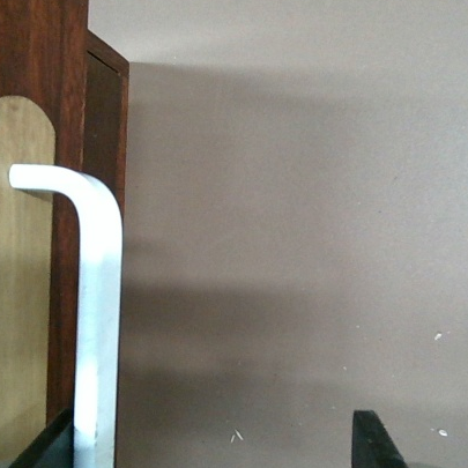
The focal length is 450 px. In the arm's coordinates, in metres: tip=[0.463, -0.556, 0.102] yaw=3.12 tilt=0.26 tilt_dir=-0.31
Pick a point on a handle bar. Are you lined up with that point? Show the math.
Handle bar: pixel (96, 331)
Where the gripper would land: (278, 362)
Offset right in the image ≈ -0.019 m
Offset up in the image ≈ 0.046 m
Image right, in the arm's axes = (cos(yaw), sin(yaw)) = (cos(3.12), sin(3.12)) = (-1.000, 0.022)
Image up, in the arm's axes = (-sin(yaw), cos(yaw)) = (-0.022, -1.000)
Move = offset right × image right + offset up × image up = -0.019 × (-1.000, 0.022) + 0.046 × (-0.022, -1.000) = (0.018, -0.046) m
Target = tip + move = (0.463, -0.556) + (0.018, -0.046) = (0.481, -0.602) m
Length of the move = √(0.018² + (-0.046)²) = 0.049 m
Lined up (within 0.02 m)? 0.049 ≥ 0.02, so no
